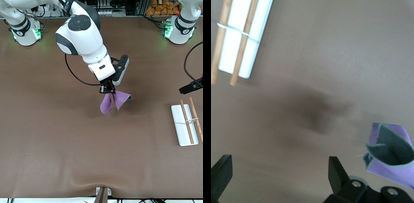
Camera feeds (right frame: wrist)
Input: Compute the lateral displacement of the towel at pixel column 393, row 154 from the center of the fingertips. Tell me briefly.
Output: Approximately 229 millimetres right.
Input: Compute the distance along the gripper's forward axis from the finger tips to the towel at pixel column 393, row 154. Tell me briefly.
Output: Something like 179 millimetres.
